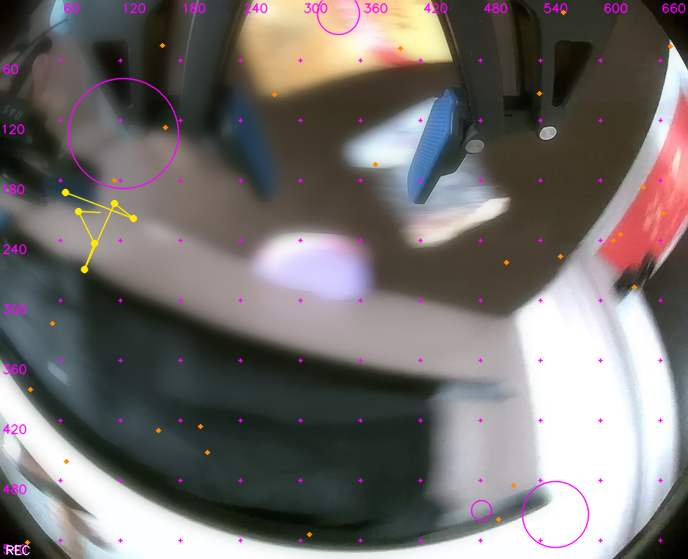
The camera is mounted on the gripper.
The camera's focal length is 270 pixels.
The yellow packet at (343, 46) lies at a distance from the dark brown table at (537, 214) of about 0.218 m.
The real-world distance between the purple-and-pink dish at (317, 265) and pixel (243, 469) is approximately 0.199 m.
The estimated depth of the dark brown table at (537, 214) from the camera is 0.198 m.
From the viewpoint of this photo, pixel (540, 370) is 0.266 m away.
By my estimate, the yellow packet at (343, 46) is 0.131 m from the camera.
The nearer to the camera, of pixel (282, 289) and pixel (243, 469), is pixel (243, 469).
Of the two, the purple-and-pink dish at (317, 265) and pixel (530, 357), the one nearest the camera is the purple-and-pink dish at (317, 265).
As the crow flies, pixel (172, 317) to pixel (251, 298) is 0.090 m.
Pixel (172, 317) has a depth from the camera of 0.215 m.
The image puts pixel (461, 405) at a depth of 0.248 m.
